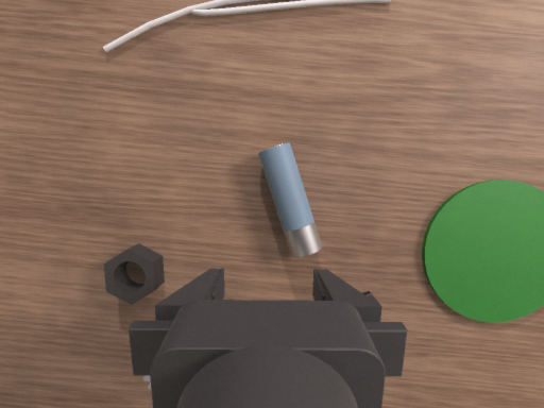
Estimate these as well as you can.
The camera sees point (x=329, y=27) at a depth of 0.20 metres.
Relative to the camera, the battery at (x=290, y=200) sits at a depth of 0.19 metres.
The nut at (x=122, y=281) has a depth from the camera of 0.21 metres.
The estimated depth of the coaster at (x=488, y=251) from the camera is 0.21 metres.
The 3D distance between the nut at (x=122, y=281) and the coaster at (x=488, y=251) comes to 0.24 metres.
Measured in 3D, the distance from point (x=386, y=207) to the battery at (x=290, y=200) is 0.07 metres.
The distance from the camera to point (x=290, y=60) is 0.20 metres.
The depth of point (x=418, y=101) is 0.20 metres.
